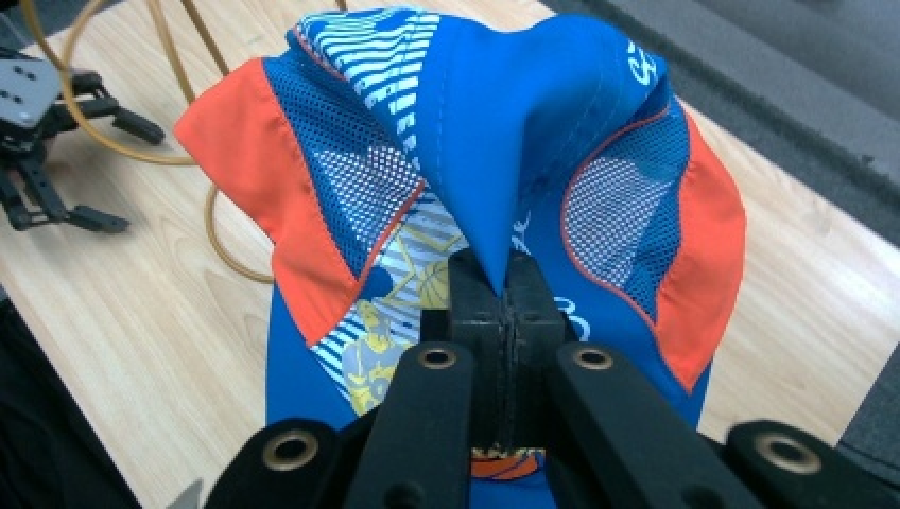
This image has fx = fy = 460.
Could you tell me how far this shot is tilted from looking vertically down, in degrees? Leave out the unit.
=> 24
